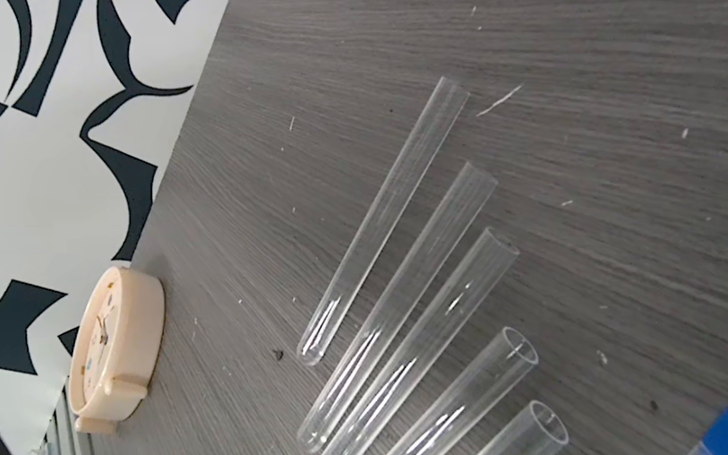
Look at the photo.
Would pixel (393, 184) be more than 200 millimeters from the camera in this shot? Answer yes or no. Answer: Yes
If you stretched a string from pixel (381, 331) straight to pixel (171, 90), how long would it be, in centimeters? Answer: Roughly 47.9 centimeters in a straight line.
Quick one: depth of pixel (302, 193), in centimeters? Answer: Roughly 38.4 centimeters from the viewpoint.
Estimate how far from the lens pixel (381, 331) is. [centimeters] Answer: Around 28.6 centimeters.
